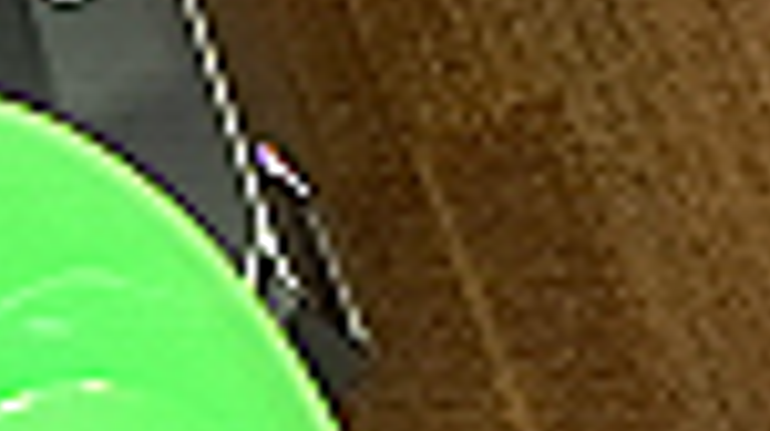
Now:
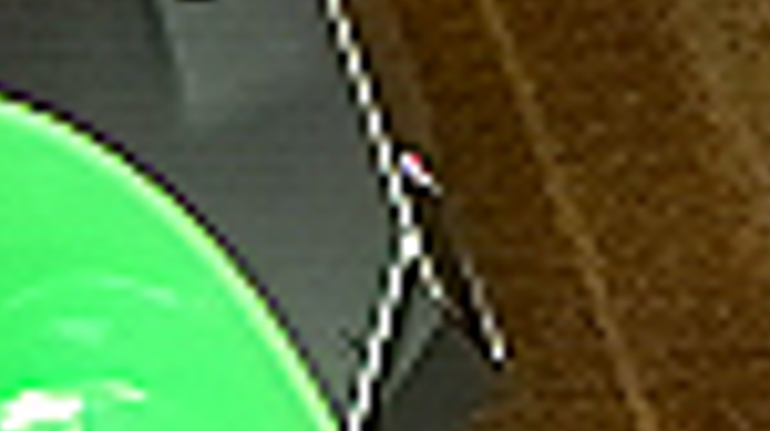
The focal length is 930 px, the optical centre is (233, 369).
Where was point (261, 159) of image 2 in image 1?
hidden
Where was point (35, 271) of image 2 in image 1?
moved
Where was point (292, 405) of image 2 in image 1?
on the gripper
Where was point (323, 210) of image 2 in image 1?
out of view
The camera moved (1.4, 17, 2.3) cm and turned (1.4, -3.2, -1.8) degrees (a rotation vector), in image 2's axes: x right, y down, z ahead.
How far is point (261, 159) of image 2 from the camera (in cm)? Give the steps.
In image 1: hidden, so can't triangulate
Depth ≈ 48.3 cm
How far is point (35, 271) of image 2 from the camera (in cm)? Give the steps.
In image 1: it moved, so can't triangulate
Depth ≈ 17.4 cm
